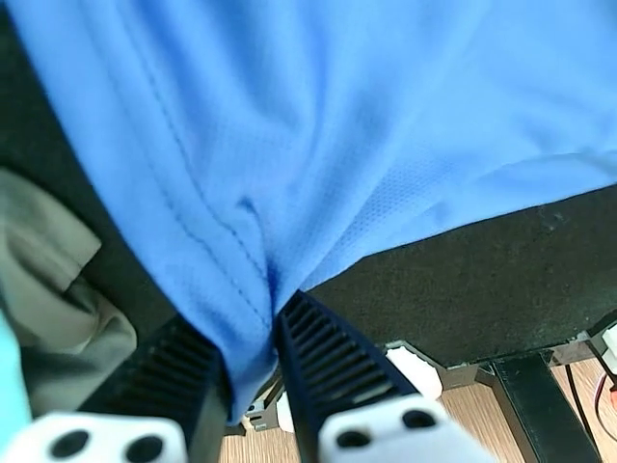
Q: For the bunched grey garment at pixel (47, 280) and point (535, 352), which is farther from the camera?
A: Point (535, 352)
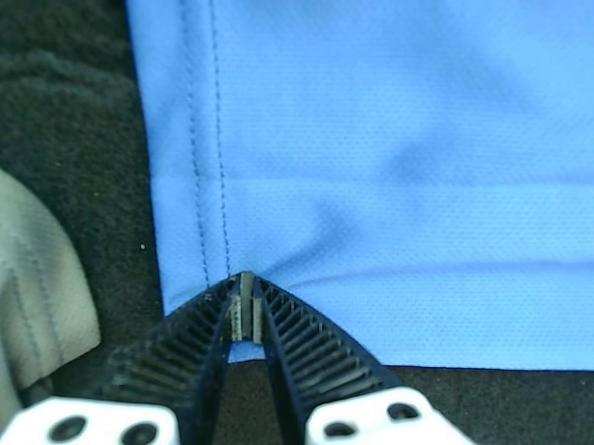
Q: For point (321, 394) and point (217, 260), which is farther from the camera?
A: Point (217, 260)
